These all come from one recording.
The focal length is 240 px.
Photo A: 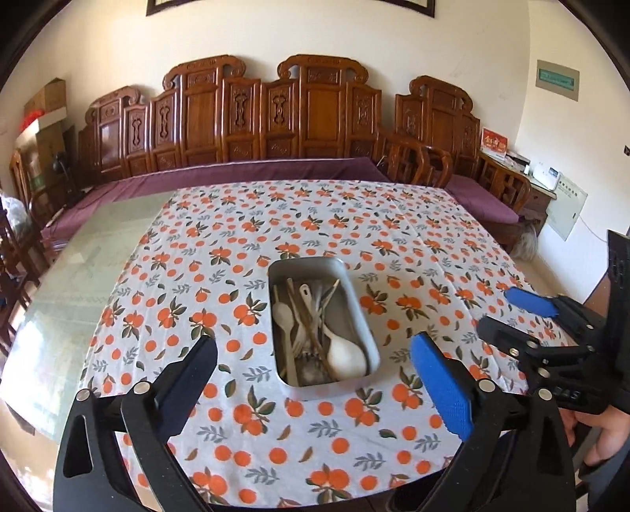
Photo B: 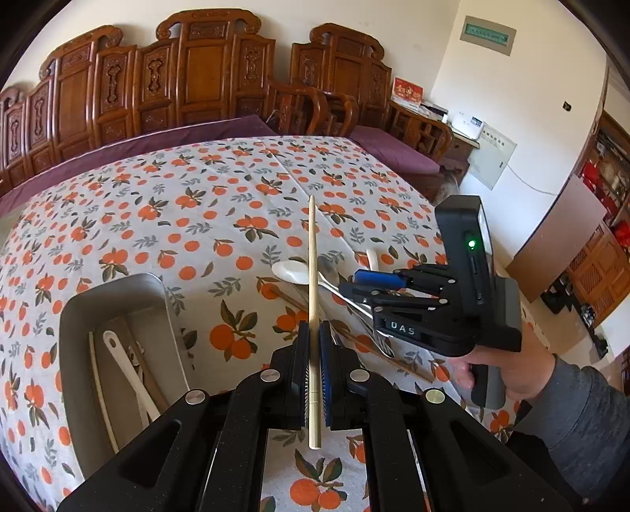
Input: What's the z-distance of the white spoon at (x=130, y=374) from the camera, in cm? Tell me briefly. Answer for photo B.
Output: I'd estimate 15.4 cm.
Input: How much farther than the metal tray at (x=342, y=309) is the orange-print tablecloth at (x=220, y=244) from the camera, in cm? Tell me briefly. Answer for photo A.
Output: Looks like 10.7 cm.
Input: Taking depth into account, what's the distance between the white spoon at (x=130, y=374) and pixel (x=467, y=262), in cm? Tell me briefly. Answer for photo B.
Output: Estimated: 28.1 cm.
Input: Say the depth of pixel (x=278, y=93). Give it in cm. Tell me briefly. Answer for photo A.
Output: The depth is 108.1 cm.
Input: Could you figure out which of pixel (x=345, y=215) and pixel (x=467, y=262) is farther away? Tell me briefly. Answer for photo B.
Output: Pixel (x=345, y=215) is further away.
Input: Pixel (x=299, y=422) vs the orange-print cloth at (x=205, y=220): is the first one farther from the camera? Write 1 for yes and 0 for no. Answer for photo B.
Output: 0
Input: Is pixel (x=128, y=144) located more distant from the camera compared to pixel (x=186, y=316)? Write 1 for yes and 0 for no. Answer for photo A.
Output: 1
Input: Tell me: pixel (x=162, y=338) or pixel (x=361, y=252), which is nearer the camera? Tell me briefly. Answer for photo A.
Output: Pixel (x=162, y=338) sits closer.
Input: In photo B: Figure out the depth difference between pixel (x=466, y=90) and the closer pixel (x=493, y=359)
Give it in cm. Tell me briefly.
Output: Roughly 102.2 cm farther from the camera.
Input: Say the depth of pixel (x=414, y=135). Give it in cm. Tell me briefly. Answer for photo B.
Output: Close to 118.1 cm.
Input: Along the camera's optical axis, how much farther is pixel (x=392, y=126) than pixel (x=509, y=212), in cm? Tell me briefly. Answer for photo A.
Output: By about 27.8 cm.
